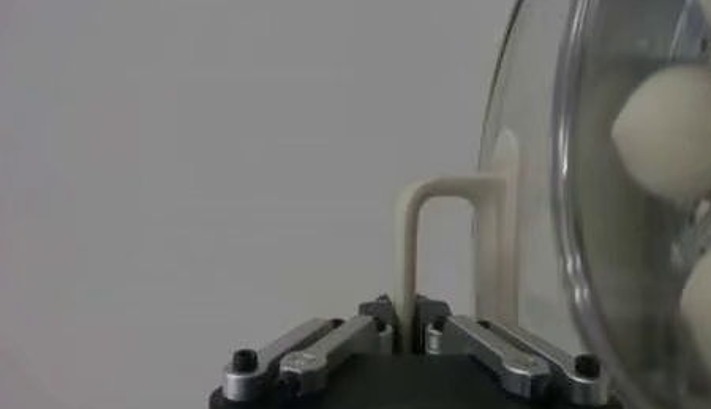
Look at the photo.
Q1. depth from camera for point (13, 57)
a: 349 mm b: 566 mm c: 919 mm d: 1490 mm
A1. b

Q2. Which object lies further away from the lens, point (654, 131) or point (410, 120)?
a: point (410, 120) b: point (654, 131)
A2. a

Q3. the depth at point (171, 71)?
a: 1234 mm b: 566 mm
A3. b

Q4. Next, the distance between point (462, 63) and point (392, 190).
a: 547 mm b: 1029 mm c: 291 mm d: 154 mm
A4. d

